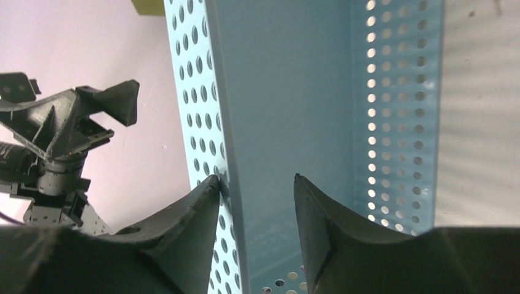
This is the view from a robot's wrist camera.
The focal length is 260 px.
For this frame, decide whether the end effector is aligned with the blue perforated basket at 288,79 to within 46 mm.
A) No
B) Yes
B) Yes
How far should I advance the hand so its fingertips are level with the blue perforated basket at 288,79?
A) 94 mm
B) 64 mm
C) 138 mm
A) 94 mm
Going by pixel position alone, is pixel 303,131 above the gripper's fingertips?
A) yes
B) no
A) yes
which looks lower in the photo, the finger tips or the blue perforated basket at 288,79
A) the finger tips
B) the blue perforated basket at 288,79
A) the finger tips
